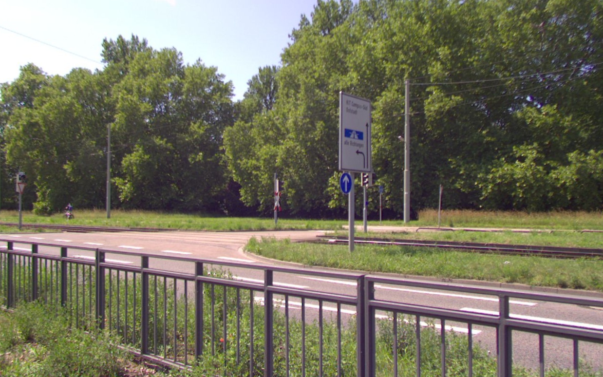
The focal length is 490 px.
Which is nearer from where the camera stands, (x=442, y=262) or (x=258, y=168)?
(x=442, y=262)

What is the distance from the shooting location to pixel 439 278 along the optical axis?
1079 centimetres

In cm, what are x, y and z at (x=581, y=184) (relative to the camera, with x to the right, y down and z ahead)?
(2121, -29, 3863)

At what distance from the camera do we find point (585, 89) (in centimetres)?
4074

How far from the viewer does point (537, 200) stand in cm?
3876

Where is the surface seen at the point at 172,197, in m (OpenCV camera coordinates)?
(-16.71, 1.14, 61.84)

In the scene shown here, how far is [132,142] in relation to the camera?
63.5 meters

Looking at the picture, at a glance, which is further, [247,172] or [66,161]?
[66,161]

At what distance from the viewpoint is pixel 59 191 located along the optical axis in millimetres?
63864

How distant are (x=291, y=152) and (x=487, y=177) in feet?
60.4

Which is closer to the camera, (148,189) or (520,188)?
(520,188)

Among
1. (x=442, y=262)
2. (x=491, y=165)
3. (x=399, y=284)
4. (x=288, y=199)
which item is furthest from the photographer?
(x=288, y=199)

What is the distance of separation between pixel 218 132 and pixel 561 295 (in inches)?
2332

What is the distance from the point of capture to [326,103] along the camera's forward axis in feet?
161

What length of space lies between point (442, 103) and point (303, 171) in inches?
721

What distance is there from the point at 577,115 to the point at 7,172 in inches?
3117

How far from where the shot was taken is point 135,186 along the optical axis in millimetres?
61193

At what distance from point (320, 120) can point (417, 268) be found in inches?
1500

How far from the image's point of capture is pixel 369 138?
14399 mm

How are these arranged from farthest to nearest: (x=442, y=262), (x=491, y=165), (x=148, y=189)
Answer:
(x=148, y=189) → (x=491, y=165) → (x=442, y=262)

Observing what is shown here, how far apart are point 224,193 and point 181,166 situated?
10.9 metres

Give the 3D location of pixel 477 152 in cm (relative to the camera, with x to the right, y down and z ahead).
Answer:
(1453, -290, 4164)

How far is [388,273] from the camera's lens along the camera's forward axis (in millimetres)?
11666
